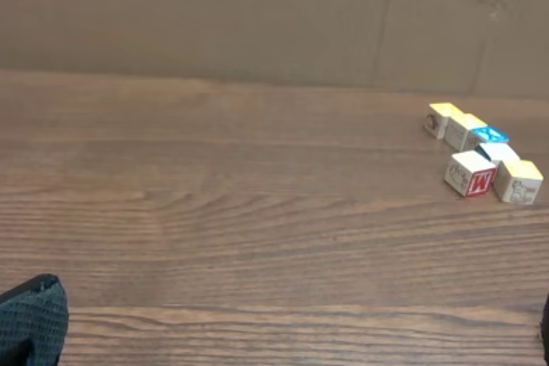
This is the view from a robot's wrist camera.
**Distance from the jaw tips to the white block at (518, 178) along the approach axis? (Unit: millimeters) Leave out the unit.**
284

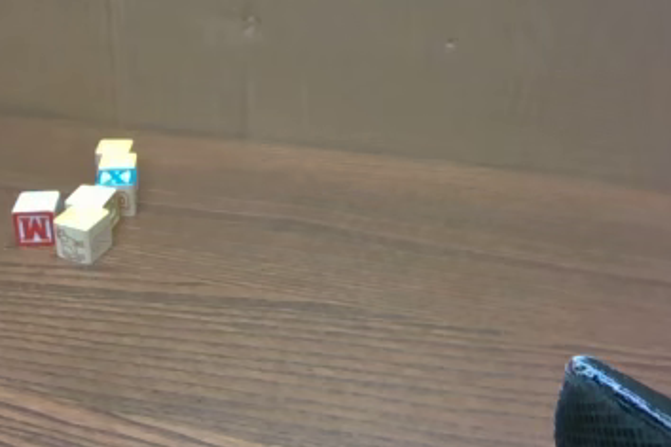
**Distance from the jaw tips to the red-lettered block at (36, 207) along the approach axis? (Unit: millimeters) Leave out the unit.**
327

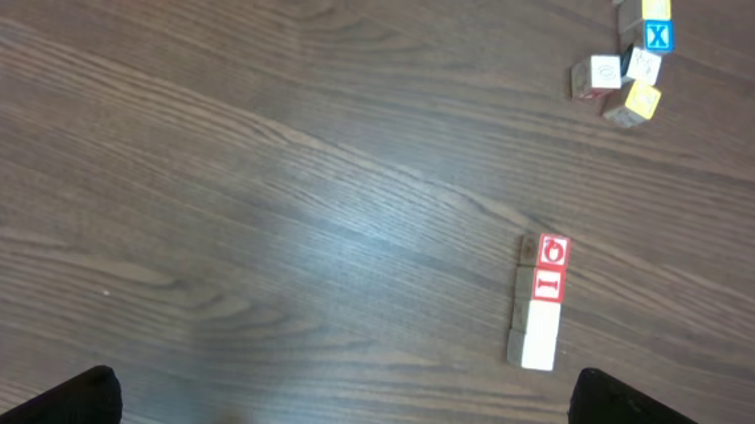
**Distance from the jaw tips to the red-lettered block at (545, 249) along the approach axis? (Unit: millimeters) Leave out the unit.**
275

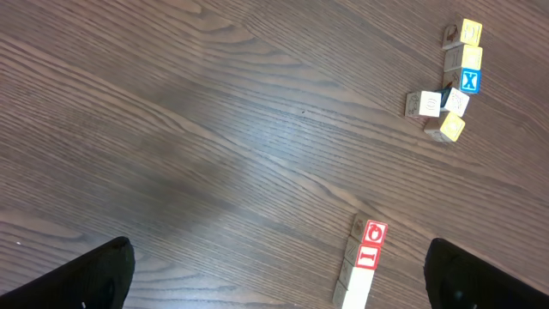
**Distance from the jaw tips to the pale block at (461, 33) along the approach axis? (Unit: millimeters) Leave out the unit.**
320

